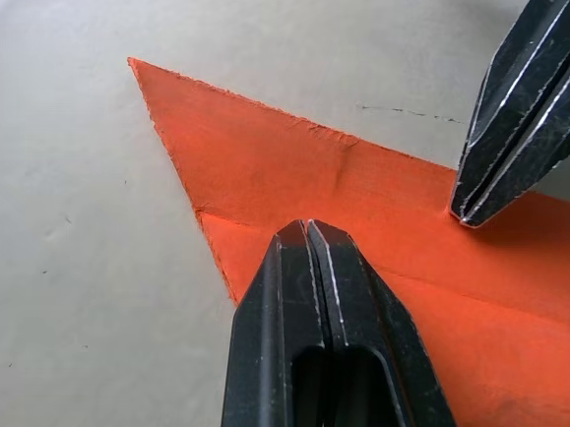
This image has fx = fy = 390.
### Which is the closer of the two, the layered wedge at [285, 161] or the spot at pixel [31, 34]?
The layered wedge at [285, 161]

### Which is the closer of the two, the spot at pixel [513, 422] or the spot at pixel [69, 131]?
The spot at pixel [513, 422]

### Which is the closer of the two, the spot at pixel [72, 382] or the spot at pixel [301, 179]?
The spot at pixel [72, 382]

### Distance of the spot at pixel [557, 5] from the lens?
86 millimeters

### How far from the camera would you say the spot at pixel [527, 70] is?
87 millimeters

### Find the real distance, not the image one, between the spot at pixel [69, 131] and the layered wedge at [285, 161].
68 millimeters

